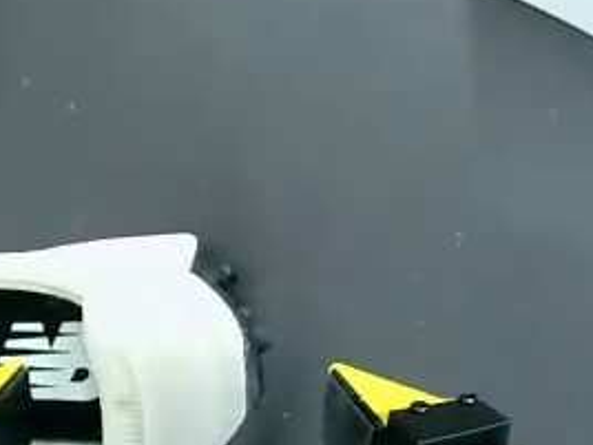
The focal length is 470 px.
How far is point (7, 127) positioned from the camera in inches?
7.24

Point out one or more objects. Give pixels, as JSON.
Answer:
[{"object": "insole", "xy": [49, 359]}]

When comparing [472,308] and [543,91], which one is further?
[543,91]

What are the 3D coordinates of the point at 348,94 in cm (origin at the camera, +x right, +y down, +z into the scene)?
(2.6, -5.8, 21.1)

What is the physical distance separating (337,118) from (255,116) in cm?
3.7

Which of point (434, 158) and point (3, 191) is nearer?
point (3, 191)

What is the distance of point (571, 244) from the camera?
22.5 centimetres

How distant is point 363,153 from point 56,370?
0.155 meters

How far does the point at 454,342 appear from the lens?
20.7 centimetres

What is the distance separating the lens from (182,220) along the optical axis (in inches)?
7.60

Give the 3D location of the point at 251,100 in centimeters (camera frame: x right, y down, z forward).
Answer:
(-1.9, -5.4, 20.3)

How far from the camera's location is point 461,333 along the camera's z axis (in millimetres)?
208

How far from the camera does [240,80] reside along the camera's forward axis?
204 mm

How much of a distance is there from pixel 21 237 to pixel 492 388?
0.234 meters

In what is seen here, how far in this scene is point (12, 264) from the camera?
10.8cm

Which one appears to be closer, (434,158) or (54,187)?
(54,187)

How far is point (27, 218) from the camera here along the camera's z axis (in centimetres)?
18.2

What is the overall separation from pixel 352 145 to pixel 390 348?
0.091 m
